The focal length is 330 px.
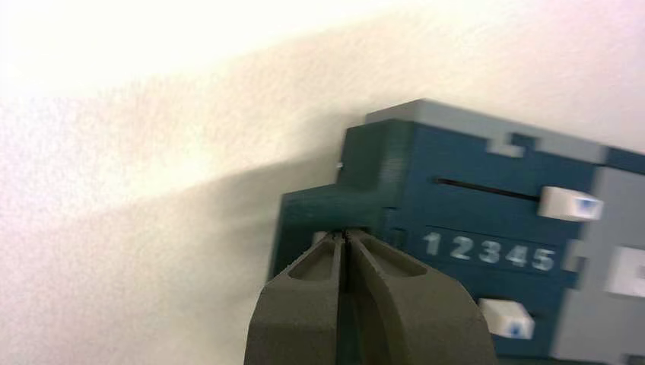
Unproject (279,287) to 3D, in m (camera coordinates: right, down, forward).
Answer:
(-0.010, 0.026, 0.082)

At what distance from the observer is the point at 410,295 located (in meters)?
0.077

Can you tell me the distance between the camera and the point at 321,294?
78mm

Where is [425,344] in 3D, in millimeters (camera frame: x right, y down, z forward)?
(22, 34, 69)

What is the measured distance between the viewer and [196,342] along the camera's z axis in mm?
205

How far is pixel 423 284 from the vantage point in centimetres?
8.2

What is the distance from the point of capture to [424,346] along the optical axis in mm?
69

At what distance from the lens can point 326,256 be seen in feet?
0.343

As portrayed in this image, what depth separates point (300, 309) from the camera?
7.3 cm

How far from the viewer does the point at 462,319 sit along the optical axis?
0.070 metres

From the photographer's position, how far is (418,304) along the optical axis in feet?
0.243

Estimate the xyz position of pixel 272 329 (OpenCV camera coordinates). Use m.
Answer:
(-0.010, 0.031, 0.070)
